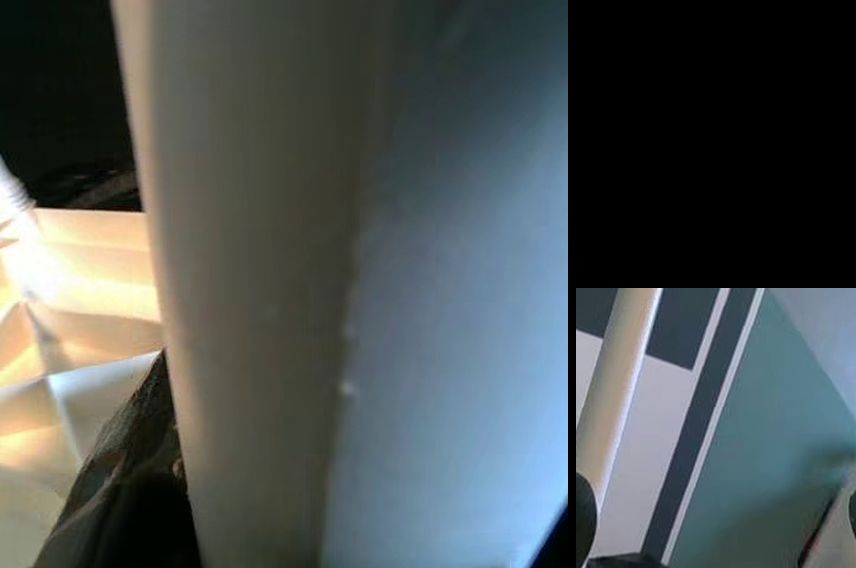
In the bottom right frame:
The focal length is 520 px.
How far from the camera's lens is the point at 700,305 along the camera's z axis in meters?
0.918

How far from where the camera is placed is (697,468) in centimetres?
101.1

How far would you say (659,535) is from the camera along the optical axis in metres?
0.987

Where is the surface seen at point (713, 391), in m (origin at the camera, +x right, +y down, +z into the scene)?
(-0.007, -0.068, 0.989)

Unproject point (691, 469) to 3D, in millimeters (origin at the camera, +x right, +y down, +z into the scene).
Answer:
(-48, 83, 1002)

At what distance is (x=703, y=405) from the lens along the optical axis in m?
0.982

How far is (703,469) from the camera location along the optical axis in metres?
1.118

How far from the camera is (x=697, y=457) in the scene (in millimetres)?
1003

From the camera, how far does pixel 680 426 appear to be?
38.18 inches

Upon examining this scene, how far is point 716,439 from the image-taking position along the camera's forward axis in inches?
44.31

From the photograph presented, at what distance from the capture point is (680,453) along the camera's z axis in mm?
972
